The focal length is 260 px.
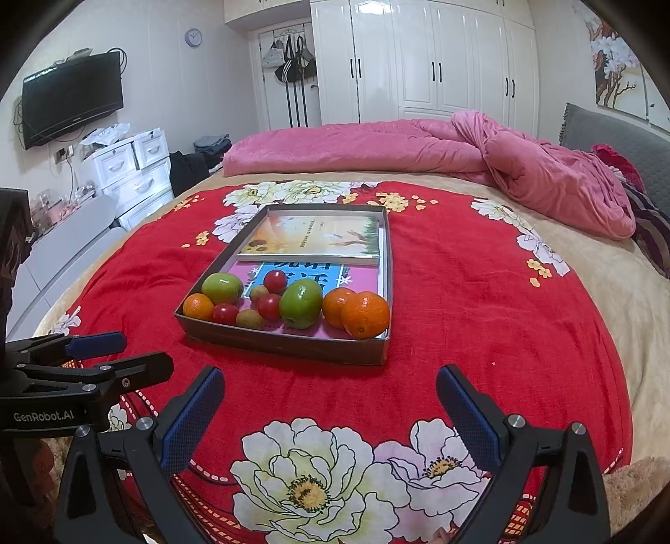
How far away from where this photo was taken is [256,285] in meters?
0.319

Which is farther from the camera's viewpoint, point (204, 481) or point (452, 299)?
point (452, 299)

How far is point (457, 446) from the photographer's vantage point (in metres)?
0.150

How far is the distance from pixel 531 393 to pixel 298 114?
3.594 m

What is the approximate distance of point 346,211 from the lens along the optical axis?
0.442 metres

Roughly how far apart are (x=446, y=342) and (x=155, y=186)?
1694 mm

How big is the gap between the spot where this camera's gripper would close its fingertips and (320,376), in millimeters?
100

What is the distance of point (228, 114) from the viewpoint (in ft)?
7.118

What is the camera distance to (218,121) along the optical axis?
2062 mm

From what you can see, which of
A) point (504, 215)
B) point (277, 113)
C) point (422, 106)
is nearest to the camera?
point (504, 215)

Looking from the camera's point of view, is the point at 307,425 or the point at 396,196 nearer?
the point at 307,425

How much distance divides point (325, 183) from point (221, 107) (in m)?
2.516

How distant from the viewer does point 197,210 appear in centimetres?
53.2

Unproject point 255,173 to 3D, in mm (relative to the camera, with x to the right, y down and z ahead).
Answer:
(-272, -418, 803)

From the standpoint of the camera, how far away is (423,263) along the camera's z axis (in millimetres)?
328

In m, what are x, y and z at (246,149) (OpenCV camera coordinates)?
(-0.315, -0.526, 0.798)

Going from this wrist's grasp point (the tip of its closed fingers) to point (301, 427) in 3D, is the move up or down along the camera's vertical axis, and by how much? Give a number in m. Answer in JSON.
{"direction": "down", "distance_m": 0.071}

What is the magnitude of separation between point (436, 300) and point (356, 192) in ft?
1.134

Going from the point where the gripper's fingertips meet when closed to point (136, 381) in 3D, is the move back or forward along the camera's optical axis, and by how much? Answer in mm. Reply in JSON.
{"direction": "back", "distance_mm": 31}

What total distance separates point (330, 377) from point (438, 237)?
280 millimetres

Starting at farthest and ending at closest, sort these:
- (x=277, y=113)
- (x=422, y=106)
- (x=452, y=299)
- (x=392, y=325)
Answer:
(x=277, y=113) → (x=422, y=106) → (x=452, y=299) → (x=392, y=325)

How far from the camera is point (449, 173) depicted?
70.0 cm

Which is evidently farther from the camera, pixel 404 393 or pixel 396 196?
pixel 396 196

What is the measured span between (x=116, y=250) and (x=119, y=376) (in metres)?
0.573

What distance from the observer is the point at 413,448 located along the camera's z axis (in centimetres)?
15.6

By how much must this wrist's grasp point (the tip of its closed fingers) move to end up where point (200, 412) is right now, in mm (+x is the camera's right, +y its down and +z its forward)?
(-51, 9, -48)

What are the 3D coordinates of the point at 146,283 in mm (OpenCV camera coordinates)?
(-315, -16, 353)
